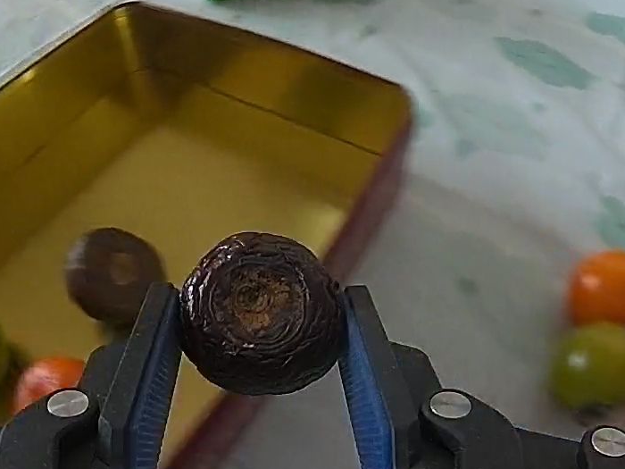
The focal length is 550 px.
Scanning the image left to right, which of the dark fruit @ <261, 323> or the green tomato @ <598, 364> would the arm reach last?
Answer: The green tomato
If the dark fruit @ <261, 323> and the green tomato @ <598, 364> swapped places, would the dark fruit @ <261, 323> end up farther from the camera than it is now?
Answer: Yes
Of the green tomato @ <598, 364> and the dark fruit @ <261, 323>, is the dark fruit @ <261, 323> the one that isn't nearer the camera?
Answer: No
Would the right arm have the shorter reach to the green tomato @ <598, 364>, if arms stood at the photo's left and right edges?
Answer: Yes
